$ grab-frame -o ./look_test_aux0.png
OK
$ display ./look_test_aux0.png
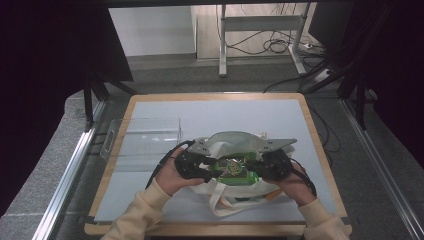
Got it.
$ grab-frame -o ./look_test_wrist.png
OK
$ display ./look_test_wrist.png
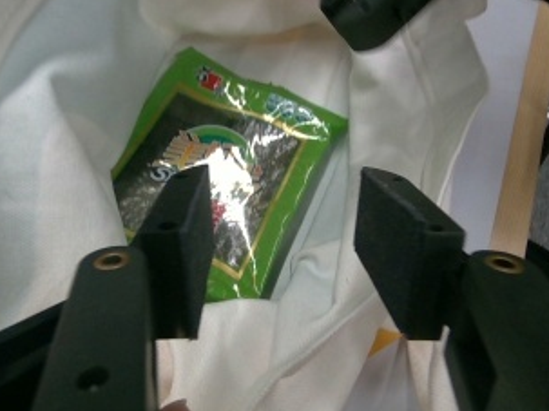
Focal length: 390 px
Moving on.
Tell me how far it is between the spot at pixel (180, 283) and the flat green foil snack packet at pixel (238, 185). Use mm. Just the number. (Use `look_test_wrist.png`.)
133

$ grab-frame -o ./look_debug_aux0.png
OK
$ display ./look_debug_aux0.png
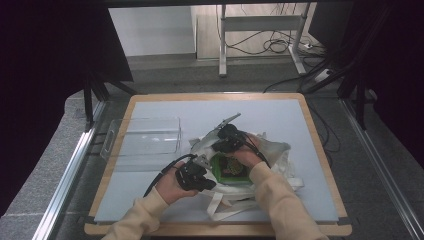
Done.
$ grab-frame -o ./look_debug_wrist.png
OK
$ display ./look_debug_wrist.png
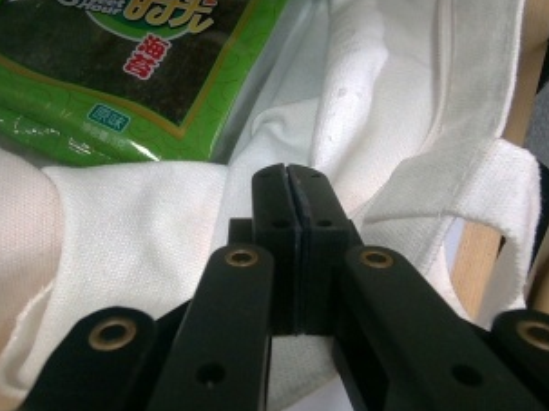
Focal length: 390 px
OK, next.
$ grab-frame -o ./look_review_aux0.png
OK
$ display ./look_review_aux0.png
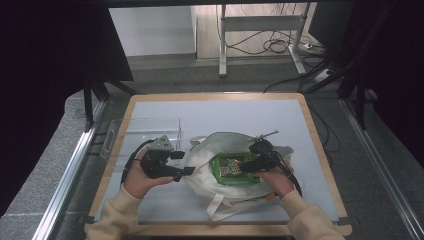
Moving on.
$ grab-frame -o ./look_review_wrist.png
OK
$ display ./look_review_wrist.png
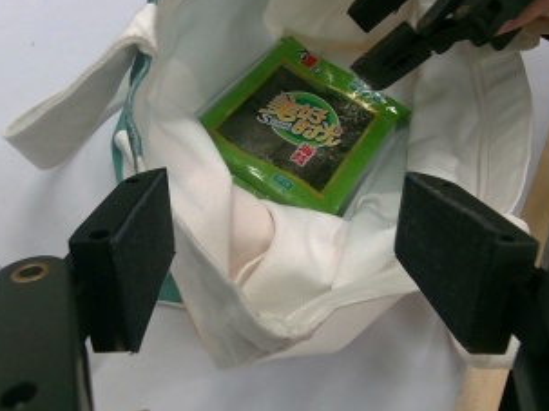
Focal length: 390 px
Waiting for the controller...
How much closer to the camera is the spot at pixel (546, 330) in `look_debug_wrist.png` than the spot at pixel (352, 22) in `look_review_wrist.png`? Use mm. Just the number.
267

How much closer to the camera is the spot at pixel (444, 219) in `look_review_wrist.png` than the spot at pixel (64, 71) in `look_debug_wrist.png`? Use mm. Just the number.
42

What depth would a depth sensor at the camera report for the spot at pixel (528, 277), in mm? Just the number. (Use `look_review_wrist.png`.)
79

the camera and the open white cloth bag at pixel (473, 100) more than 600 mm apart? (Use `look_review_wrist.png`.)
no

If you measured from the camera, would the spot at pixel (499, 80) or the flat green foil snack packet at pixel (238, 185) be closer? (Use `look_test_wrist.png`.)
flat green foil snack packet at pixel (238, 185)

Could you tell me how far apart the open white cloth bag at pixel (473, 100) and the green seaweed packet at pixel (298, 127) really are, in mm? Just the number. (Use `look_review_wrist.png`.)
127

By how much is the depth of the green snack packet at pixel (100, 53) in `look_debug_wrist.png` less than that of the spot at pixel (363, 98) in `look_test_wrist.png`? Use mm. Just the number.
99

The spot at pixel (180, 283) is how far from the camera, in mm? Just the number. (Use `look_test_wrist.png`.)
81

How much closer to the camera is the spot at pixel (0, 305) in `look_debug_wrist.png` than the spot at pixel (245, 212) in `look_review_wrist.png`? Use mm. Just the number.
102

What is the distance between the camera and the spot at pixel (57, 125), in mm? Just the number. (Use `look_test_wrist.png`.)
143

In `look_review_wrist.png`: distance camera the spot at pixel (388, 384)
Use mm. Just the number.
218

